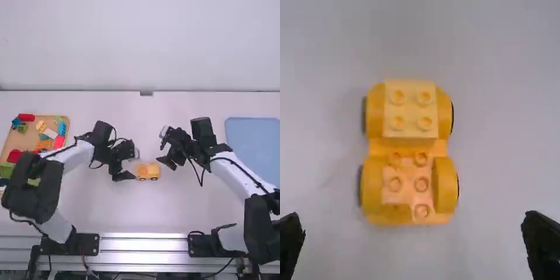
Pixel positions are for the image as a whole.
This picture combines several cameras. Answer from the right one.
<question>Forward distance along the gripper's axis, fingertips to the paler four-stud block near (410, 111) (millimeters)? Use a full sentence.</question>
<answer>Along where the gripper points, the separation between its tips and the paler four-stud block near (410, 111) is 69 millimeters.</answer>
